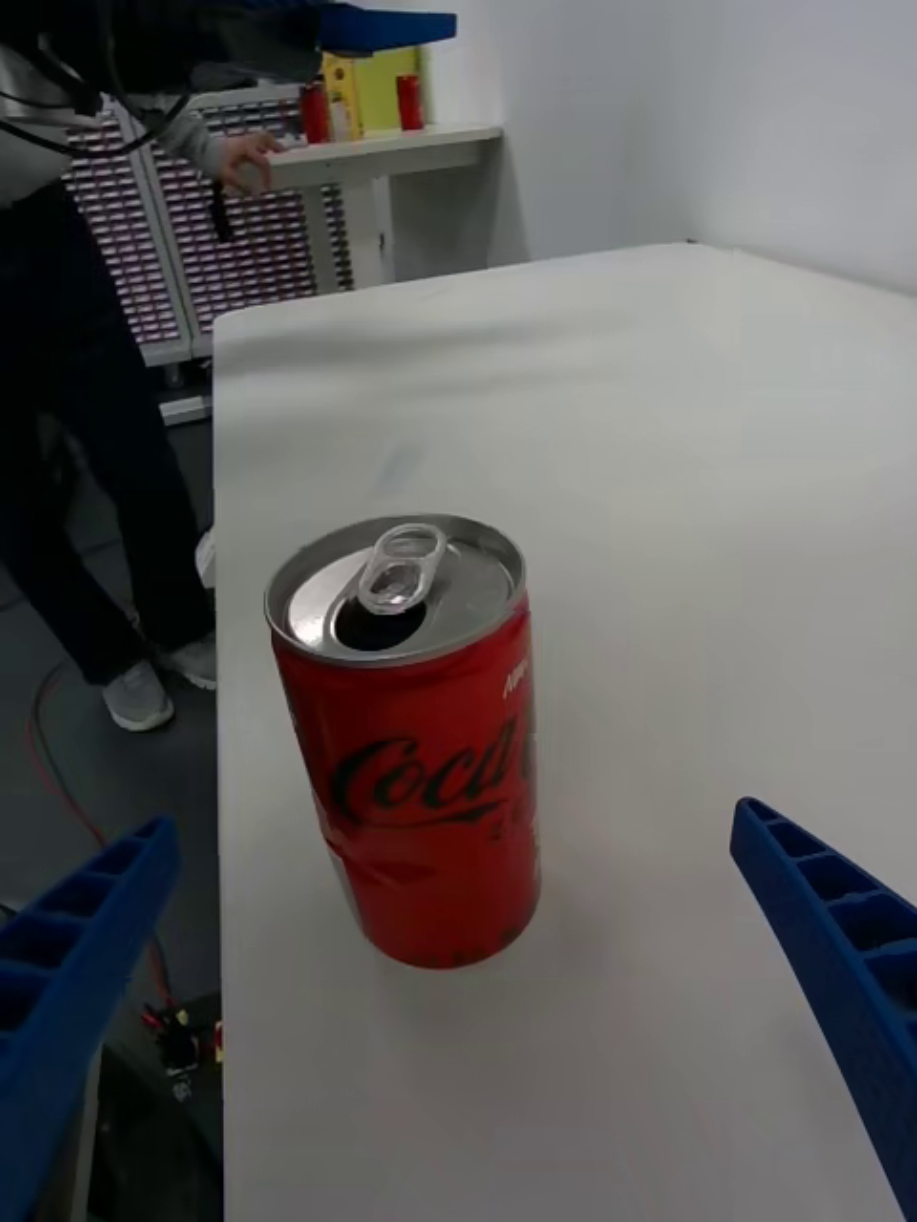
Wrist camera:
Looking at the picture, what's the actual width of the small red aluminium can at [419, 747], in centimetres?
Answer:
About 4.8 cm.
